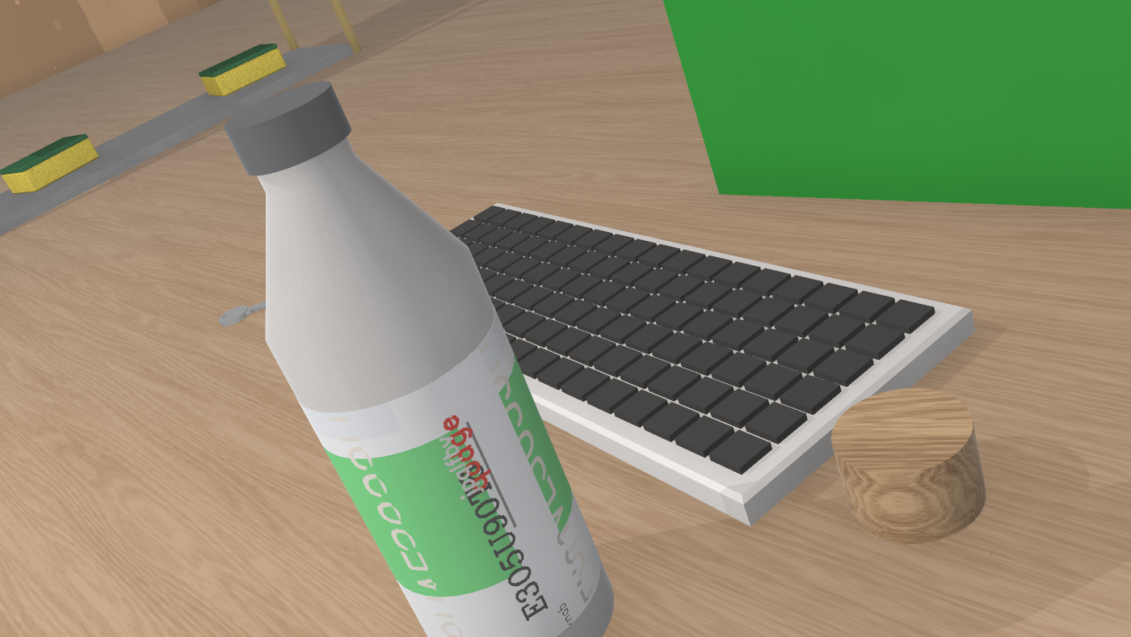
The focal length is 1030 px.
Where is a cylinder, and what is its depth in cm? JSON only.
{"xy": [910, 466], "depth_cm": 31.5}
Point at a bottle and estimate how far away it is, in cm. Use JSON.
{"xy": [414, 387], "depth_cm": 27.7}
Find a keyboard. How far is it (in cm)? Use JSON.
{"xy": [697, 351], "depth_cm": 43.6}
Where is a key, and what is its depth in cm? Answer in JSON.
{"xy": [239, 314], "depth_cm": 70.0}
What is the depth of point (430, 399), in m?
0.28
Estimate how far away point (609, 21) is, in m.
1.10
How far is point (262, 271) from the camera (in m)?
0.77
